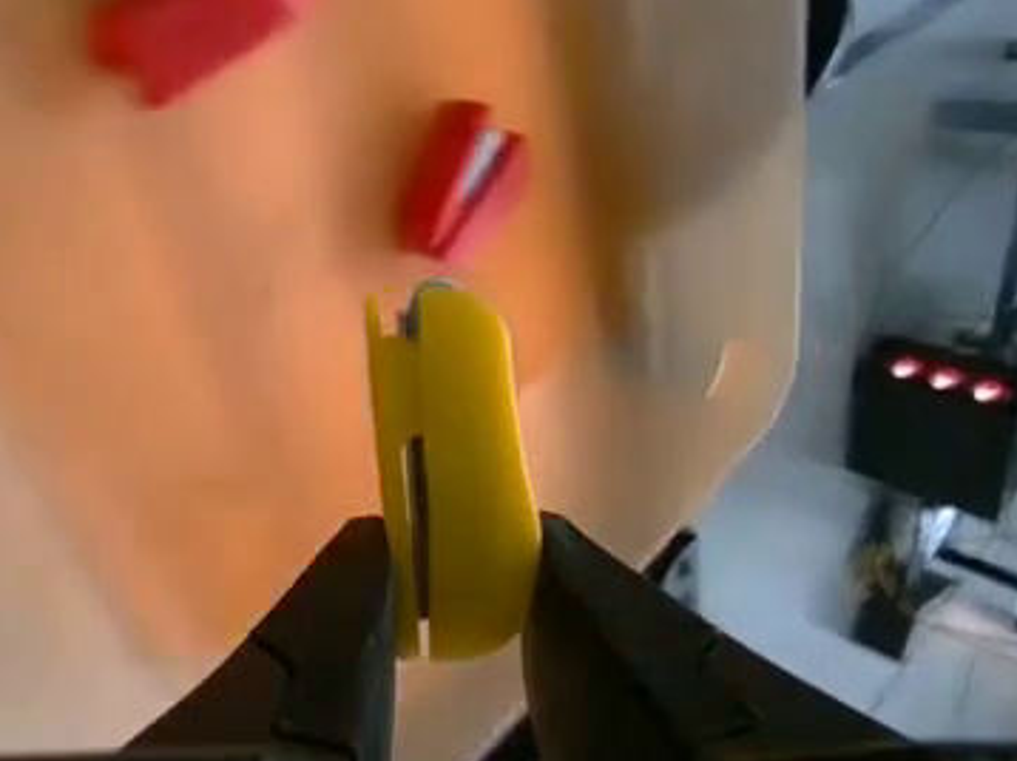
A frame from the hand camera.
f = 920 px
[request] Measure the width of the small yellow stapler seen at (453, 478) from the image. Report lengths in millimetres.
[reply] 15 millimetres
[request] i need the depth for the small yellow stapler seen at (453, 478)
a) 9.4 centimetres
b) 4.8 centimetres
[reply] a
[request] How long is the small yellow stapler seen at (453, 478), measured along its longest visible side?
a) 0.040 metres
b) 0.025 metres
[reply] a
